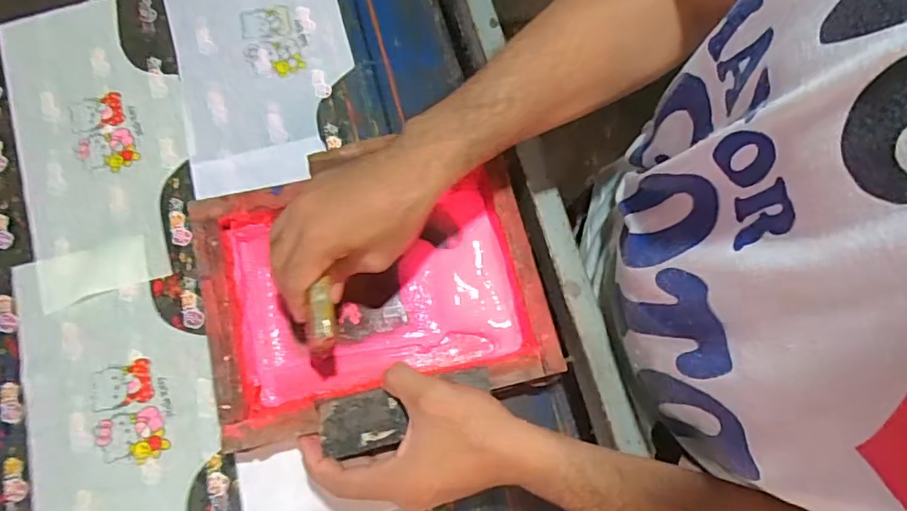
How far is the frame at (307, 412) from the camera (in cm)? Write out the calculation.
Edge pixels: (206, 322), (531, 246)
Real size ≈ 27.7 cm
Size in pixels = √((531 − 206)² + (322 − 246)²) = 334 px
Focal length ≈ 540 px
Depth = focal length × real size / size in pixels = 540 × 27.7 / 334 = 44.8 cm
